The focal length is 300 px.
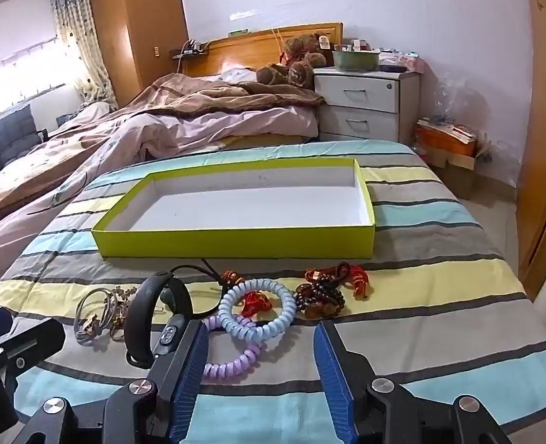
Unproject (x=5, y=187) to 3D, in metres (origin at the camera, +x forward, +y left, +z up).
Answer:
(0.896, 1.130, 0.188)

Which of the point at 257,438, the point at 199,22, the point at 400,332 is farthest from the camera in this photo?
the point at 199,22

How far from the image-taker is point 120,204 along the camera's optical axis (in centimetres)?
33.2

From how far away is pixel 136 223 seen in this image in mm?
343

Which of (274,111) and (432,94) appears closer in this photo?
(274,111)

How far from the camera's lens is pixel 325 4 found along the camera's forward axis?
4.795 feet

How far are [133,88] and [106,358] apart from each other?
8.458 ft

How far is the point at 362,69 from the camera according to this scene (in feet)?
3.686

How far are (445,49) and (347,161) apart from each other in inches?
55.56

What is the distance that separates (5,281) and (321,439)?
397mm

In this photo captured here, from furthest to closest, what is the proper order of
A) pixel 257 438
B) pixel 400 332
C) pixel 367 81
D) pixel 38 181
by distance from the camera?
pixel 367 81, pixel 38 181, pixel 400 332, pixel 257 438

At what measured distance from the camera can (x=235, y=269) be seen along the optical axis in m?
0.255

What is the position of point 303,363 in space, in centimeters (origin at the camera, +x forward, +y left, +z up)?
(17.0, -2.0, -8.7)

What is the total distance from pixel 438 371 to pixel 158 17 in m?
2.787

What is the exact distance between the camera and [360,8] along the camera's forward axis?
134.9 cm

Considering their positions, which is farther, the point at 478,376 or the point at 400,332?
the point at 400,332

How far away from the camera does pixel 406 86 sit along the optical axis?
1.126 m

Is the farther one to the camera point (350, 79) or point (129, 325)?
point (350, 79)

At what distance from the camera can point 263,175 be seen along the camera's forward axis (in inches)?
15.01

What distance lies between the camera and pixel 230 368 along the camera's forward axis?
0.165 metres

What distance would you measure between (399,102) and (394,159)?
0.841 m

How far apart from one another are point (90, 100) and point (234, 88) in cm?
188.3

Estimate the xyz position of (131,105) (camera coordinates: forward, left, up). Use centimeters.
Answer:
(198.2, 105.3, 91.1)
